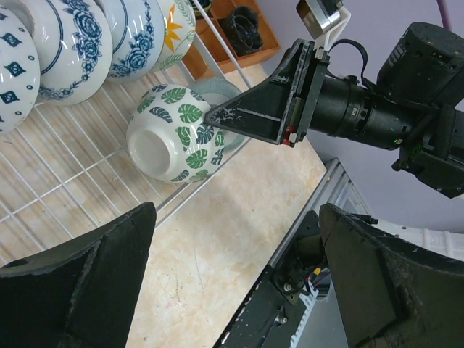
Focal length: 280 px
Distance from the end of the fingers to the yellow-flowered bowl located at x=177, y=11, please. Tell me briefly.
The yellow-flowered bowl located at x=177, y=11 is 0.305 m away.
Am I, at my fingertips, closer than 0.08 m to the green-patterned bowl located at x=175, y=148? Write 1 for yes and 0 for no.
0
What's the approach-axis offset to the dish rack located at x=68, y=172 from the fingertips? Tell me briefly.
The dish rack located at x=68, y=172: 0.138 m.
Tell me the sideways offset of the dish rack located at x=68, y=172 relative to the end effector. Tell me briefly.
Something like 0.205 m left.
